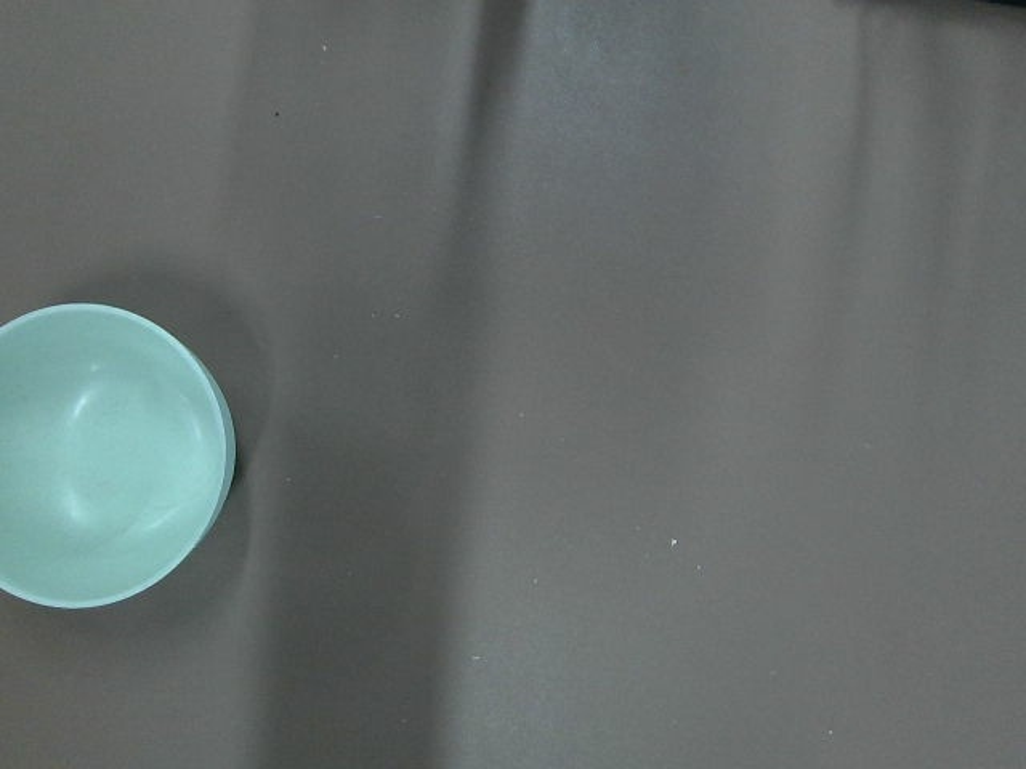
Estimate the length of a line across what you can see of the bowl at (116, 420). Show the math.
Physical span ≈ 13.1 cm
Opposite edges: (117, 308), (117, 599)
Apparent span = 599 - 308 = 291 px
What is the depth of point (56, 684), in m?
0.376
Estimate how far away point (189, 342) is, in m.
0.389
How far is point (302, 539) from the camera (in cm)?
37.9
